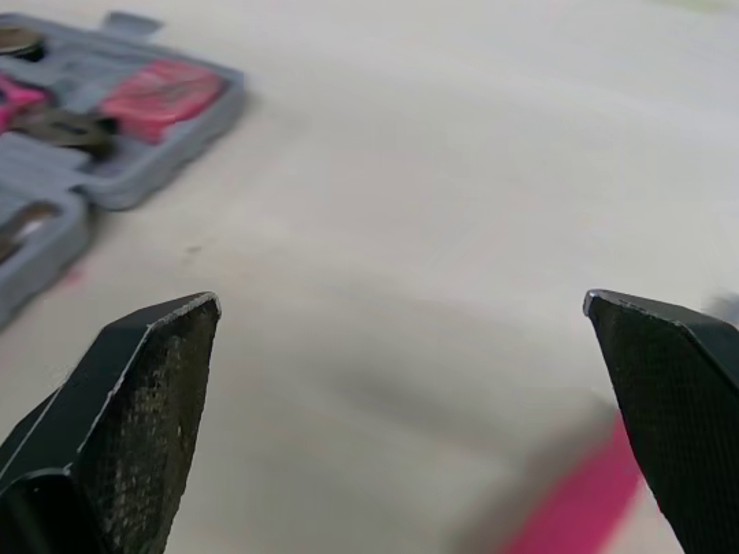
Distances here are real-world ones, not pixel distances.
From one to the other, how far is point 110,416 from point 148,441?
0.010 meters

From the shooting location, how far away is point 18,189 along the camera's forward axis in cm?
23.1

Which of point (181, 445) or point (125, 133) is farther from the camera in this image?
point (125, 133)

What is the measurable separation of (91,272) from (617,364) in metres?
0.215

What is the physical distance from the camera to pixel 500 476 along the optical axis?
0.168 m

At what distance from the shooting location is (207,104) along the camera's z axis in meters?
0.286

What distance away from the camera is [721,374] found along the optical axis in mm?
67

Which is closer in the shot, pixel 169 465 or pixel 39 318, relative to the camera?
pixel 169 465

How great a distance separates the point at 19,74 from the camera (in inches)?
11.87

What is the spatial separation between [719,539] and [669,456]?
0.040ft

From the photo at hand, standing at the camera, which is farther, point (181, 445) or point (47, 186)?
point (47, 186)

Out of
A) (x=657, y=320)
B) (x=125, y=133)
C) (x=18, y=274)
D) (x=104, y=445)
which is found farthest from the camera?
(x=125, y=133)

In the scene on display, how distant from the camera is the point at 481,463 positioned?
172 millimetres

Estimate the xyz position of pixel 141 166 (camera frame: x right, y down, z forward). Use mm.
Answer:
(-108, -52, 248)

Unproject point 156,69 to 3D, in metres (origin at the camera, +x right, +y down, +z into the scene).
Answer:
(-0.124, -0.121, 0.305)

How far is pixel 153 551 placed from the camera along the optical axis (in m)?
0.070

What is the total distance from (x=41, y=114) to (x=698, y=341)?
30.8 cm

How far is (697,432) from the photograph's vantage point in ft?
0.235

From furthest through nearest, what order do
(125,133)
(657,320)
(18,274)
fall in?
(125,133) → (18,274) → (657,320)

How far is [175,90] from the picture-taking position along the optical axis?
0.947 feet

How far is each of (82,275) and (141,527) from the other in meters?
0.191

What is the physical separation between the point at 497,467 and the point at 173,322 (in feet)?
0.414

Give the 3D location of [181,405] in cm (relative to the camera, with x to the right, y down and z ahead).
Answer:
(-2.9, 2.0, 8.1)
